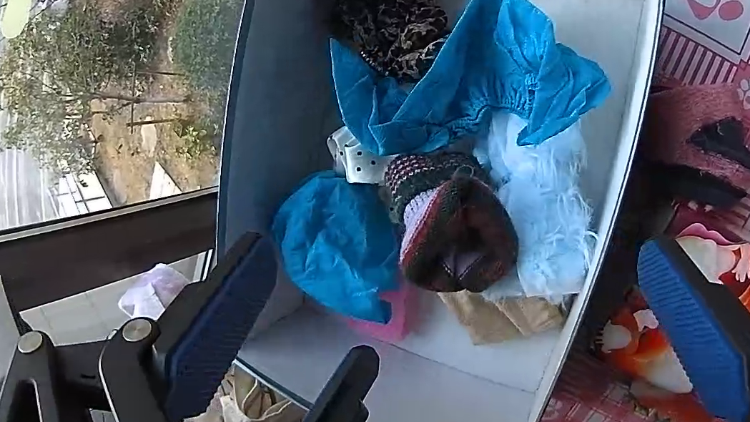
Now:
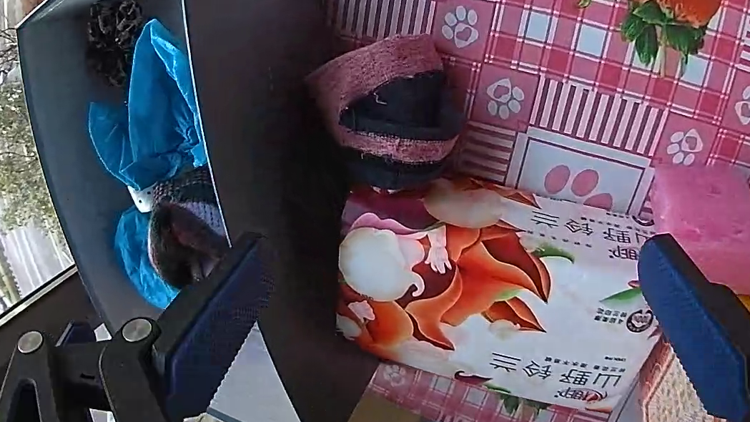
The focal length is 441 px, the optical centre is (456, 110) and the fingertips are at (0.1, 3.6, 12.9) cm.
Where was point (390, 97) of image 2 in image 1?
[726, 131]
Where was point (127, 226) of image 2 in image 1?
[319, 193]
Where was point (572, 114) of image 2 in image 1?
out of view
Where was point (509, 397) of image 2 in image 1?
out of view
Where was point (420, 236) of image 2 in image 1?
[734, 248]
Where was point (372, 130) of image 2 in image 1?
[720, 152]
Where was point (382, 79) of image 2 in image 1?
[725, 115]
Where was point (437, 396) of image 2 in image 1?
out of view
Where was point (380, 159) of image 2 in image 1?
[715, 179]
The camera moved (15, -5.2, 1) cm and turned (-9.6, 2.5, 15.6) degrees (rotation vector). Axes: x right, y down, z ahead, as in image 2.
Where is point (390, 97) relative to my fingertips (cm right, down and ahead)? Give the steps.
Match in image 1: (726, 131)
Lens distortion: too large to triangulate
Depth ≈ 18.4 cm
Right of the camera = (x - centre x) · depth / focal length = (390 - 456) · 18.4 / 441 = -2.8 cm
Down from the camera = (y - centre y) · depth / focal length = (97 - 110) · 18.4 / 441 = -0.5 cm
From the fingertips = (right, down, depth) - fingertips = (-2.8, -0.5, 18.4) - (0.1, 3.6, 12.9) = (-2.9, -4.1, 5.5) cm
Between the fingers? no
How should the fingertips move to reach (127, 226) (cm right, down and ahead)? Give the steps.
Match in image 1: (319, 193)
Lens distortion: too large to triangulate
Depth ≈ 23.7 cm
Right of the camera ≈ -23.0 cm
Down from the camera ≈ 8.1 cm
From the fingertips = (right, down, depth) - fingertips = (-23.0, 8.1, 23.7) - (0.1, 3.6, 12.9) = (-23.1, 4.5, 10.8) cm
Between the fingers? no
